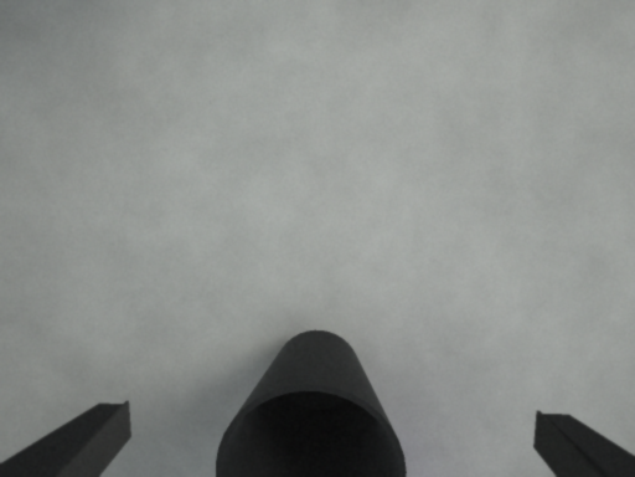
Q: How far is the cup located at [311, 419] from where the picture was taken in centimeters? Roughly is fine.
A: It's about 26 centimeters away.
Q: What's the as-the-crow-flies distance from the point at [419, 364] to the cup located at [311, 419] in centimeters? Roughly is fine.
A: Estimated: 9 centimeters.
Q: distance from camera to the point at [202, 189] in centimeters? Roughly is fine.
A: Around 26 centimeters.
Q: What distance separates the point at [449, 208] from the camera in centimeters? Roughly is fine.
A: Close to 25 centimeters.
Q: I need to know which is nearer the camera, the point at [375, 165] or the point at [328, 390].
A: The point at [328, 390], by the look of it.
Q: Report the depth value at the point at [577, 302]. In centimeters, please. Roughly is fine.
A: The point at [577, 302] sits about 26 centimeters away.
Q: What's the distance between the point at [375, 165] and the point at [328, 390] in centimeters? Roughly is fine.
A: Somewhere around 15 centimeters.
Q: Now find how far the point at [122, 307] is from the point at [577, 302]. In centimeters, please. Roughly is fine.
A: About 32 centimeters apart.
